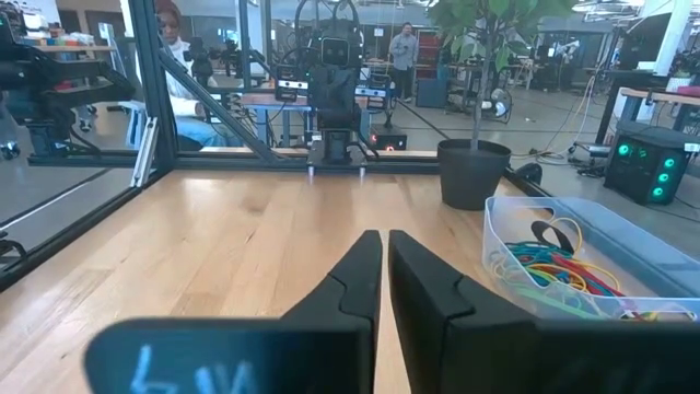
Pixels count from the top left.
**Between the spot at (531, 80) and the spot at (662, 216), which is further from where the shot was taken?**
the spot at (531, 80)

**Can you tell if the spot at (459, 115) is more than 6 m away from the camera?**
no

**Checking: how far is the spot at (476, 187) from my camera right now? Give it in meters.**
0.58 m

